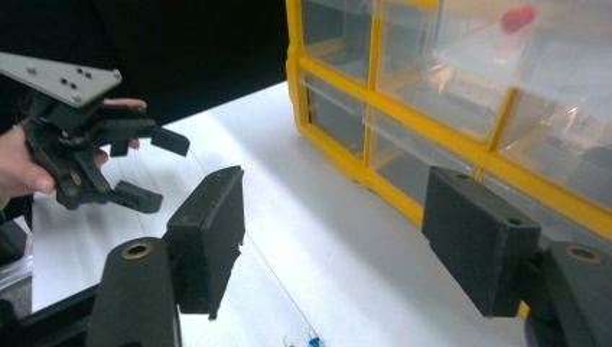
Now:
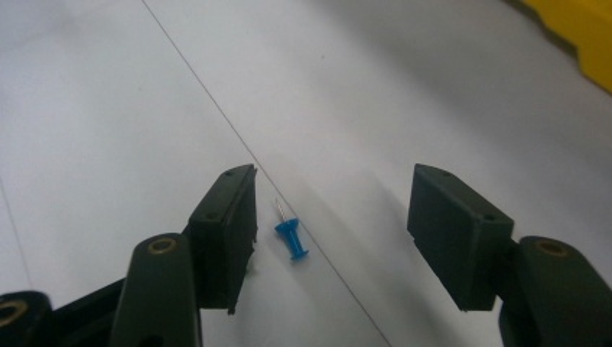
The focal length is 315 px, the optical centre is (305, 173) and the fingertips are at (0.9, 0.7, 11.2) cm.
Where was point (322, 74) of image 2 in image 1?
[329, 264]
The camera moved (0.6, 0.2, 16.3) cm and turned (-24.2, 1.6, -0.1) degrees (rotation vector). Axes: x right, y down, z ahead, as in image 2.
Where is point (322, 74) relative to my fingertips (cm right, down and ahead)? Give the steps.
Match in image 1: (329, 264)
Lens distortion: small
Without the rotation = (329, 264) rotated by (24.2, -1.6, 0.1) degrees = (319, 128)
Parallax in y = 128 - 74 = 54 px
Pixels from centre = 128 - 173 = -45 px
Depth = (focal length * move down - pixels from centre * move ahead) / parallax = (315 * 0.2 - (-45) * 16.3) / 54 = (63 - (-733.5)) / 54 = 796.5 / 54 = 14.8 cm
Right of the camera = (x - centre x) * depth / focal length = (322 - 305) * 14.8 / 315 = 0.8 cm
Down from the camera = (y - centre y) * depth / focal length = (74 - 173) * 14.8 / 315 = -4.7 cm
Offset = (right, down, depth) - fingertips = (0.8, -4.7, 14.8) - (0.9, 0.7, 11.2) = (-0.1, -5.4, 3.6) cm
Is that point where the fingertips would close? no
